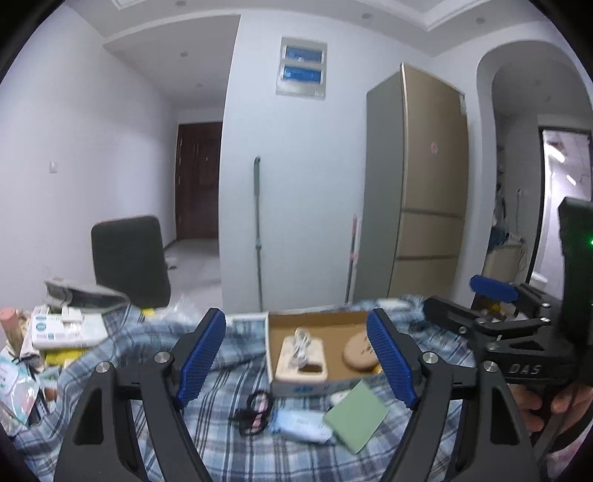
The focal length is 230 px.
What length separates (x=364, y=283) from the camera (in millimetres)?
1489

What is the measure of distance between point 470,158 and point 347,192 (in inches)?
39.55

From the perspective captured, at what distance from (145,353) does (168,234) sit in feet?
12.290

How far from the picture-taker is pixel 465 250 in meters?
1.329

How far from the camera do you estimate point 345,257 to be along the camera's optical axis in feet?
5.203

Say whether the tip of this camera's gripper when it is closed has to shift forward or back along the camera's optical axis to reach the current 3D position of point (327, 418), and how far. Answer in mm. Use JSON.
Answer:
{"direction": "forward", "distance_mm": 87}

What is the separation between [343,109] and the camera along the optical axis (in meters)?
1.300

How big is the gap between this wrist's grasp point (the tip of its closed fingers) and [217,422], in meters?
0.243

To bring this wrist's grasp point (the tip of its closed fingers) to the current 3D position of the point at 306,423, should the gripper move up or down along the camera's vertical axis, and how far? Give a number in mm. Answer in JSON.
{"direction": "down", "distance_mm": 176}

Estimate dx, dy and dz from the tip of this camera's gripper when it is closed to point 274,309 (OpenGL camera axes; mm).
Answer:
(-152, -383, -1456)

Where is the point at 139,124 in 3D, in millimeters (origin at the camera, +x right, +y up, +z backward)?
(-1896, 1526, -1945)

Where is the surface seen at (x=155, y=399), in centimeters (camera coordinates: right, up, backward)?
(-4.4, -4.6, -4.9)

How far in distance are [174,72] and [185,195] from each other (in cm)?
222.9

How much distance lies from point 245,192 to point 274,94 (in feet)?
2.230

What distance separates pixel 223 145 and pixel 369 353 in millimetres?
1348

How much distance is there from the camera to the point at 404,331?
17.72 inches

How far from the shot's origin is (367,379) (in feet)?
0.965

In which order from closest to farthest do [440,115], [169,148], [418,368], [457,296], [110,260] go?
[418,368], [110,260], [440,115], [457,296], [169,148]

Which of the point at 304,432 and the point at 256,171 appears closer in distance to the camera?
the point at 304,432

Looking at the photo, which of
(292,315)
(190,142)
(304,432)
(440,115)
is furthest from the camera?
(190,142)

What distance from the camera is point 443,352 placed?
36.2 cm

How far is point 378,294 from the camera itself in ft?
4.242

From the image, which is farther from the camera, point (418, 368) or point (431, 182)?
point (431, 182)

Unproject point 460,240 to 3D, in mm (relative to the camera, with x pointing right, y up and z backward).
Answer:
(1020, 62, -1152)

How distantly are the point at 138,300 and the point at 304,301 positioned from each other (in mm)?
1098

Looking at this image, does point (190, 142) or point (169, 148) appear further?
point (190, 142)

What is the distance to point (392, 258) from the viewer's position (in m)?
1.151
